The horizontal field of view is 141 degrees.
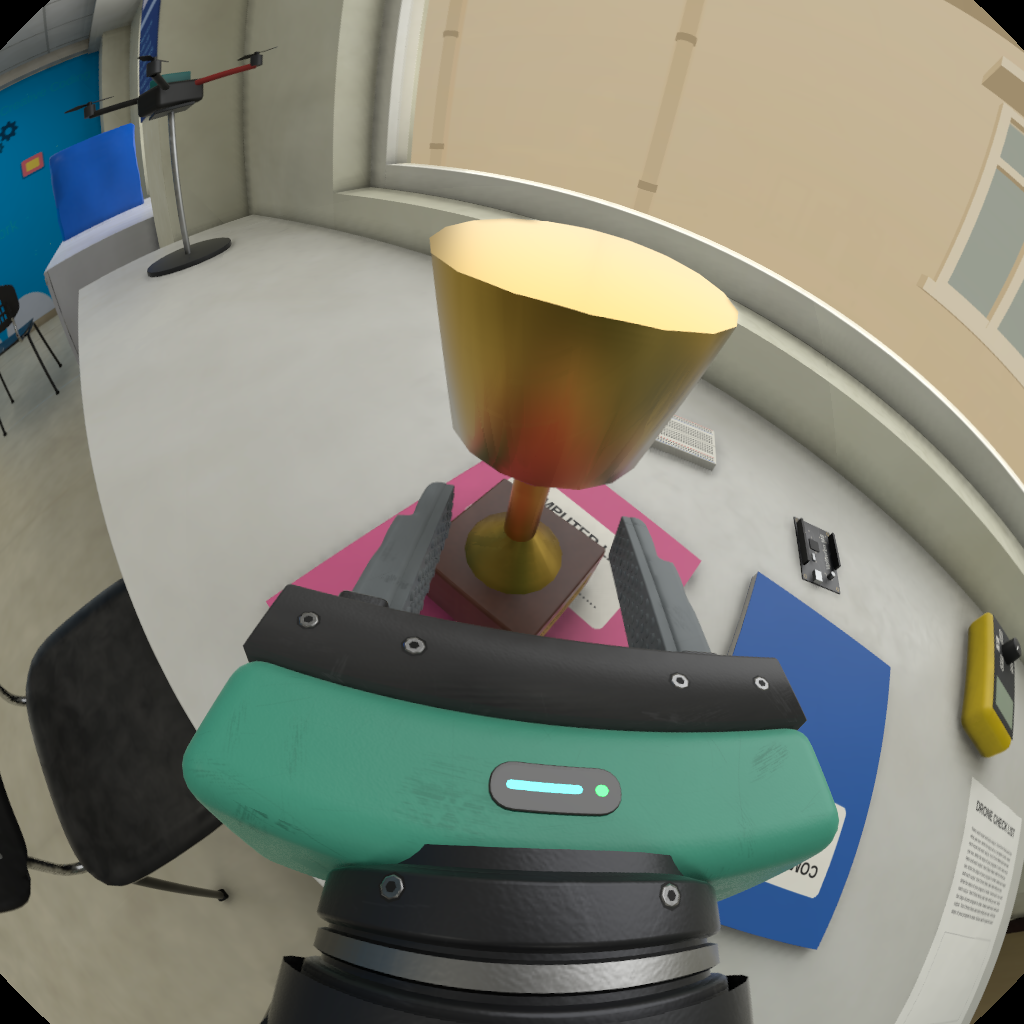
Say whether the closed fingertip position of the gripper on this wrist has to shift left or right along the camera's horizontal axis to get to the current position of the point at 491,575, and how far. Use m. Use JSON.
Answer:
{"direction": "left", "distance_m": 0.019}

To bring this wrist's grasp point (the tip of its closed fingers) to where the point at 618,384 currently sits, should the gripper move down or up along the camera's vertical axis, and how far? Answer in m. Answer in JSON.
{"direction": "up", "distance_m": 0.032}

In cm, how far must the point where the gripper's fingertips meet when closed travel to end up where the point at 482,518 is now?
6.8

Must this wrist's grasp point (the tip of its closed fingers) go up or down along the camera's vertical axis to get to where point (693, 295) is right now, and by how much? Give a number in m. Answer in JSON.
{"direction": "up", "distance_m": 0.063}

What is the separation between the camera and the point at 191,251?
0.629 meters

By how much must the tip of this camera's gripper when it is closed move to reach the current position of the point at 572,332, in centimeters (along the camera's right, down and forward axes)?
(0.3, -4.0, -8.7)

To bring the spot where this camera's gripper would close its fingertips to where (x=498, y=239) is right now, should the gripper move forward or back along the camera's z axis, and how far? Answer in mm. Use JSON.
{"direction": "back", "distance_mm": 64}

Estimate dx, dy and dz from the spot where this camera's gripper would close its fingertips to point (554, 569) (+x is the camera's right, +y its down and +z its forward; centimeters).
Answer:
(1.3, 2.6, 4.6)

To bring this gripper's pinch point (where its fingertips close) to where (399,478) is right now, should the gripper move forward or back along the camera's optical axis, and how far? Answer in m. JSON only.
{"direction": "forward", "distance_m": 0.136}

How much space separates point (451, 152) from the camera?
284.4cm

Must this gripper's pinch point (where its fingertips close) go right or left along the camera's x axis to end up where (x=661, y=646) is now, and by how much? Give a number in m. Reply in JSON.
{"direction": "right", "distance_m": 0.030}

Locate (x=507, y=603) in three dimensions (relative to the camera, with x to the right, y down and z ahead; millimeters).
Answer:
(-2, 44, 198)

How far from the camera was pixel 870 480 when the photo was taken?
381 mm

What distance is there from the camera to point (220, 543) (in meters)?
0.242

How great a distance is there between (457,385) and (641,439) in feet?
0.176

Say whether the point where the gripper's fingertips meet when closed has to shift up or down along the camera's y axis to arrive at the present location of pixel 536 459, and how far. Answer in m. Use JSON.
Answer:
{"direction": "up", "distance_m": 0.018}

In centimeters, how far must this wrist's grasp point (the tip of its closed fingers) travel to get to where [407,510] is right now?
13.4

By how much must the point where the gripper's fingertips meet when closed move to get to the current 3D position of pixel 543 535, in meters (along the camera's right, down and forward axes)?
(0.007, 0.008, 0.043)

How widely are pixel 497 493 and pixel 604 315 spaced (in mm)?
171

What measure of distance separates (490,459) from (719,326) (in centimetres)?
7.5
